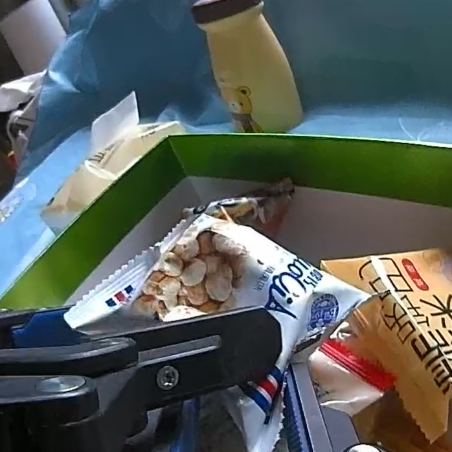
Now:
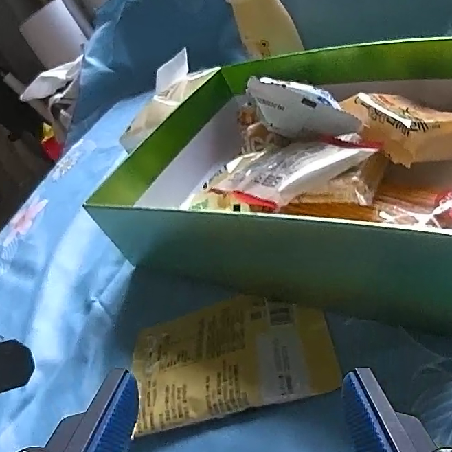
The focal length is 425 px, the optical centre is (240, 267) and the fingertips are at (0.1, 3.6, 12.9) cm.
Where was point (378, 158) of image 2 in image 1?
[384, 405]
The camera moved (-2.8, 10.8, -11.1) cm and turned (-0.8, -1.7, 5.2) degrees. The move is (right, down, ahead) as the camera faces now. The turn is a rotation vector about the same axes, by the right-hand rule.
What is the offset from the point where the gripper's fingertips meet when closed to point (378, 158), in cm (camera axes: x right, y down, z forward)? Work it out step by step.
In image 1: (384, 405)
Lens distortion: large, but it mostly cancels out here
Without the rotation = (384, 405) rotated by (0.8, 1.7, -5.2) degrees = (409, 386)
Parallax in y = 386 - 158 = 228 px
Pixels from centre = 386 - 267 = 119 px
Depth = (focal length * move down - pixels from centre * move ahead) / parallax = (425 * 10.8 - 119 * (-11.1)) / 228 = (4590 - (-1320.9)) / 228 = 5910.9 / 228 = 25.9 cm
Right of the camera ≈ 8.9 cm
Down from the camera ≈ -7.0 cm
From the fingertips = (right, down, depth) - fingertips = (8.9, -7.0, 25.9) - (0.1, 3.6, 12.9) = (8.8, -10.6, 13.0) cm
If I closed now, would that point be between the fingertips? no
